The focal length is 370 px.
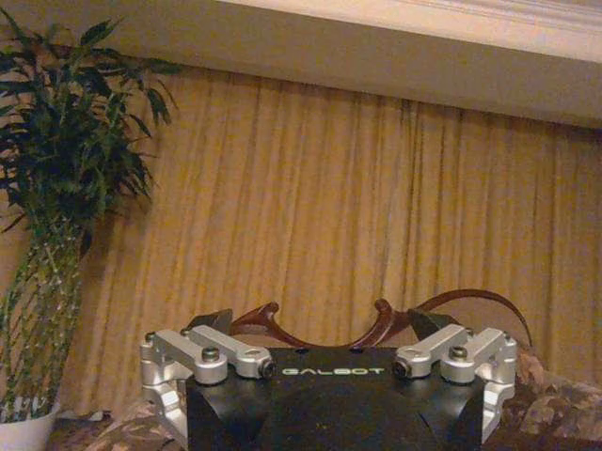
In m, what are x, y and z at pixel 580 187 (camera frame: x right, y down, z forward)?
(1.990, -0.302, 2.615)

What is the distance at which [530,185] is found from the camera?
258.7cm

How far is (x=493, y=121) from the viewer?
262.7 centimetres

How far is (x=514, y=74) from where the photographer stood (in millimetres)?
2010

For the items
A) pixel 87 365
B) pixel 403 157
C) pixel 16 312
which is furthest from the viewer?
pixel 403 157

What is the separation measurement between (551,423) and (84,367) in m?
2.357

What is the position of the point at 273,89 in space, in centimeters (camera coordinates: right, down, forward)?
(-19.4, -94.8, 249.6)

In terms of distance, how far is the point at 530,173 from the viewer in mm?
2599

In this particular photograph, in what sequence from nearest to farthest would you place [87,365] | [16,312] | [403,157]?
[16,312] < [87,365] < [403,157]

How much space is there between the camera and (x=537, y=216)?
2.561 m

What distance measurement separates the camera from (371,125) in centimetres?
251.9

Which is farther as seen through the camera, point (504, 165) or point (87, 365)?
point (504, 165)

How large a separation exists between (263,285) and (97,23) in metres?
1.760

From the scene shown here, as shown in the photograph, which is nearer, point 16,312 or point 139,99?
point 16,312

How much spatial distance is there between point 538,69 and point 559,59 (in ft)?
0.388

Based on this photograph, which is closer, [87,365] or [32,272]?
[32,272]

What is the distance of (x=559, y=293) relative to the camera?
250.1 centimetres

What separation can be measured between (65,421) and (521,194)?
3.261 meters

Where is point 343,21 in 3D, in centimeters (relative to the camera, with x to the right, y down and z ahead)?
(19.8, -98.9, 174.1)

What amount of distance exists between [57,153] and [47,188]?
0.523ft

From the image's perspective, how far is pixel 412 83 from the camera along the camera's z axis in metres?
2.267

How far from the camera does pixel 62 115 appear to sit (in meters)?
1.577

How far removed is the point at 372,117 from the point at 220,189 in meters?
1.132
